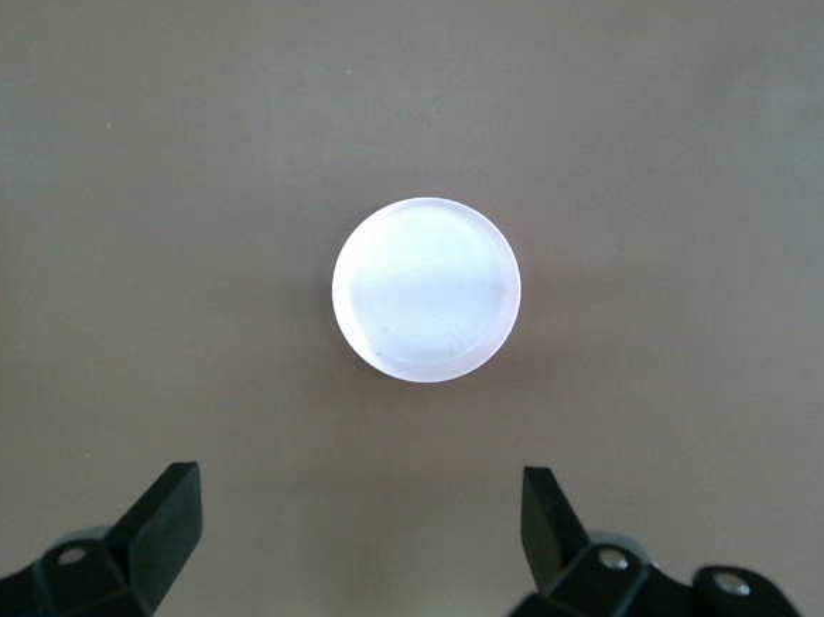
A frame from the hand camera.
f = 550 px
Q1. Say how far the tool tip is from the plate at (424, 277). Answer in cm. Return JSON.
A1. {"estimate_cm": 38.8}

